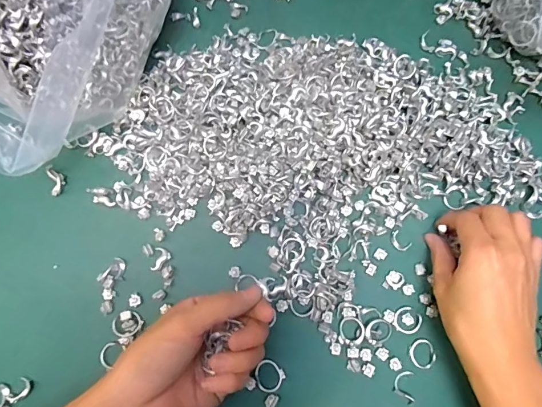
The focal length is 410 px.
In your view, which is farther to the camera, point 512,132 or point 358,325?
point 512,132

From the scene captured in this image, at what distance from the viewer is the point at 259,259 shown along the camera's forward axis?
34.2 centimetres

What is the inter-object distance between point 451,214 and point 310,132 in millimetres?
135

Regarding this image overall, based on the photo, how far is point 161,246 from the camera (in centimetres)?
34.7

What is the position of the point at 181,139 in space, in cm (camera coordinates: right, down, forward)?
(-7.8, -5.6, 35.6)

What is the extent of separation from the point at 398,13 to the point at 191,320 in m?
0.35

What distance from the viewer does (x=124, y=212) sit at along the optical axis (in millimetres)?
354

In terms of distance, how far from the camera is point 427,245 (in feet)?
1.12

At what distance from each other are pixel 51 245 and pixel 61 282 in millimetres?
34

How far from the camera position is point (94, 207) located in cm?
35.4

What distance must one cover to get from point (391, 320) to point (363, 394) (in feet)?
0.20

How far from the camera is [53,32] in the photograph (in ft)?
1.12

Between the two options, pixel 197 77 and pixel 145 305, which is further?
pixel 197 77

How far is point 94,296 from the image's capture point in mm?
334

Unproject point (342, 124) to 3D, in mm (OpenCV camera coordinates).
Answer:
(61, -68, 347)

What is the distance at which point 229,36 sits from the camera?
1.291ft

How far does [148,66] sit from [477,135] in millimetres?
307

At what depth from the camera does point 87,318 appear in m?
0.33

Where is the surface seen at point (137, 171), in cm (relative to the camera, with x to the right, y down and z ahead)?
(-11.8, -2.9, 36.1)

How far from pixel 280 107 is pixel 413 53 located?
14.5cm
